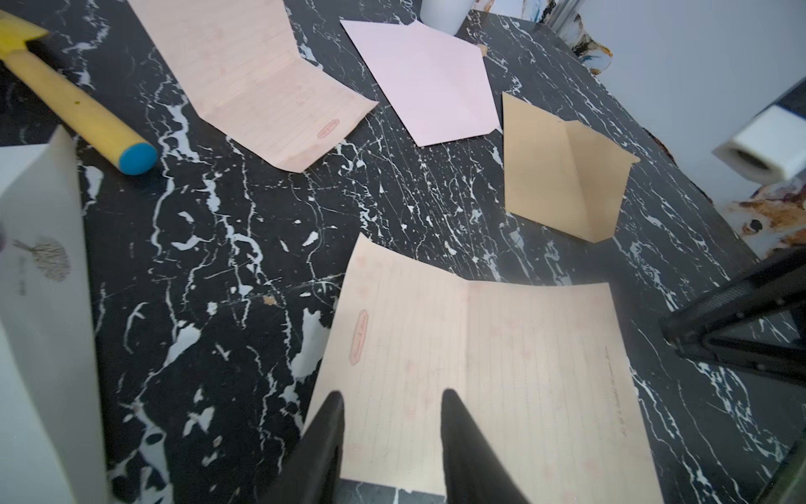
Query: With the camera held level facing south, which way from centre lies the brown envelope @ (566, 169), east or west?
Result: west
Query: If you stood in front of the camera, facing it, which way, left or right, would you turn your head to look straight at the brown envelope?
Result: left
